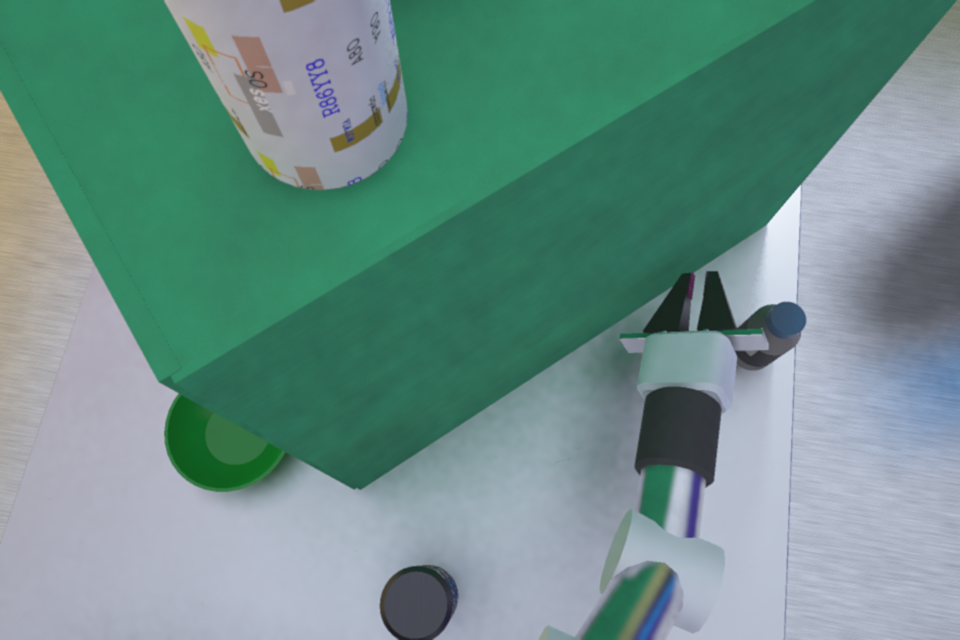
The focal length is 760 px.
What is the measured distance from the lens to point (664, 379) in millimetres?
598

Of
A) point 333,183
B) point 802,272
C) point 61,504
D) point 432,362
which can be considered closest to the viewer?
point 333,183

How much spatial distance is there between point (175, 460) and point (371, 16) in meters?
0.55

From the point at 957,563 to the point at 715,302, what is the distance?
1244 millimetres

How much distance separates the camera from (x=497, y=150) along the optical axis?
307mm

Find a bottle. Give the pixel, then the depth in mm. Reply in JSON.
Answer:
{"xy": [778, 333], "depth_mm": 650}

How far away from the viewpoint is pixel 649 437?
0.57m

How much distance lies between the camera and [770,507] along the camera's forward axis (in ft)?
2.28

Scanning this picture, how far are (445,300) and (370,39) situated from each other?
164 mm

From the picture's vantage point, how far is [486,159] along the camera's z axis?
306mm

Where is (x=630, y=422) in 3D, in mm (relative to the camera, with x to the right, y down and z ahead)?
(142, 97, 720)

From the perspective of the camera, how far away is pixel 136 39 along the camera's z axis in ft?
1.06

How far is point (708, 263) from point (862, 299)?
1.08 metres

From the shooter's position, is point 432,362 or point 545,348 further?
point 545,348

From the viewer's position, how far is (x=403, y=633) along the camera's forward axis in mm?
540

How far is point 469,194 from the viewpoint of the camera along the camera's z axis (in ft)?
0.99

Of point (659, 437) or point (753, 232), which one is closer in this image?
point (659, 437)

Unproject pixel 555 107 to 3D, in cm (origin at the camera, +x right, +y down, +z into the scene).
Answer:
(3.1, -8.7, 31.3)
